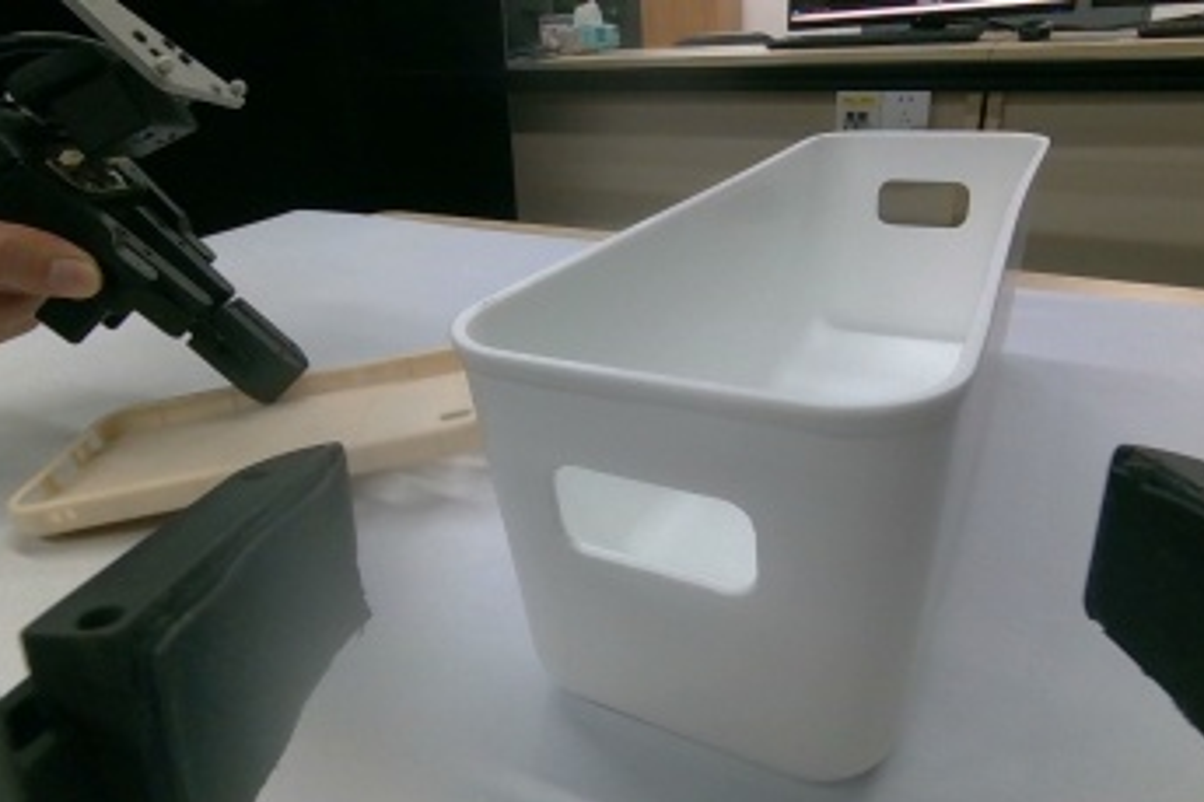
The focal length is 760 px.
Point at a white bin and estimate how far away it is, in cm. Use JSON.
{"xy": [761, 450], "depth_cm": 11.8}
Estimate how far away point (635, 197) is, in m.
1.75
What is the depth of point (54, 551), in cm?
26.3
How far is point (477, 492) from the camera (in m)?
0.27
